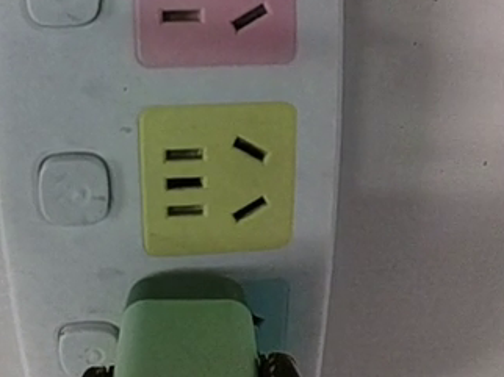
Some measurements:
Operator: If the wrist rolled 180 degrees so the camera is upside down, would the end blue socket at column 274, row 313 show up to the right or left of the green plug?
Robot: Left
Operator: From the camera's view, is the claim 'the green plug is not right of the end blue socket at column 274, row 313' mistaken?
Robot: No
